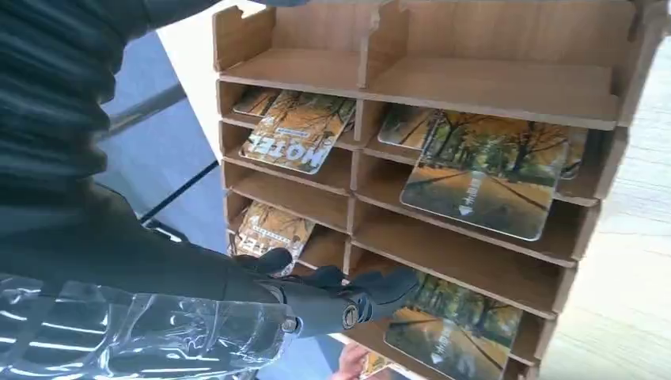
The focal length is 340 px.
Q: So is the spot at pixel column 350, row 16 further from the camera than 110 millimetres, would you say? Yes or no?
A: yes
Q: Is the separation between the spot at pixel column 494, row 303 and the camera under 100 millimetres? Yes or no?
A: no
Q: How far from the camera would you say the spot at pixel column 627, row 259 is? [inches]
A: 8.9 inches
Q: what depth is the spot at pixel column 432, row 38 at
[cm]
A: 18.0 centimetres
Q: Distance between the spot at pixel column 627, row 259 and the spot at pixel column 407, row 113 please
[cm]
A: 18.7 centimetres
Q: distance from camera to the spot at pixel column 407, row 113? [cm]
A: 17.2 centimetres
